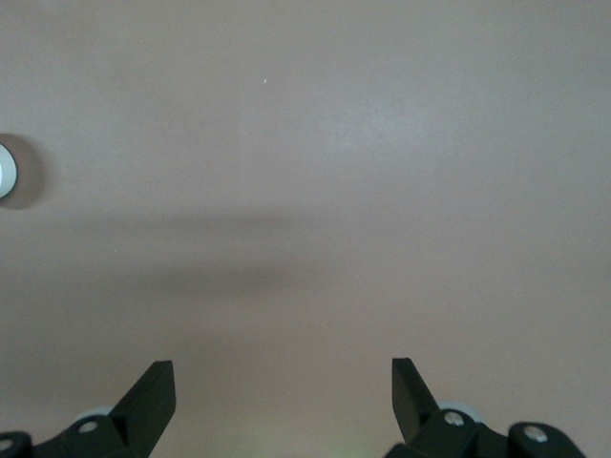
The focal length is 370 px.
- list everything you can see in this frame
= Two black gripper fingers, a plain greyish-beige surface, and part of a white rounded object at the left edge.
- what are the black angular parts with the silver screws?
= the gripper's fingers
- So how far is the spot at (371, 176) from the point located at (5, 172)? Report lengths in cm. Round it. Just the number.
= 58
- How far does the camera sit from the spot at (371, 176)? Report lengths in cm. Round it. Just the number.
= 59
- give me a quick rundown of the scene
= The wrist camera is looking at a mostly bare, greyish-beige surface with soft shadows and a faint glare. The gripper's two black fingers come in from the bottom, spread apart with nothing visible between them. A white rounded object is cut off by the left edge, so it's hard to say what it is.
